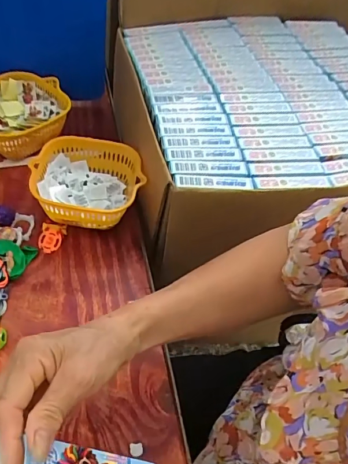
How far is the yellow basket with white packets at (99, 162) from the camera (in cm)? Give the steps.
Edges: (28, 181), (146, 181)
Physical size ≈ 16.0 cm
Apparent size = 146 − 28 = 118 px
Focal length ≈ 390 px
Depth = focal length × physical size ÷ apparent size = 390 × 16.0 ÷ 118 = 52.9 cm
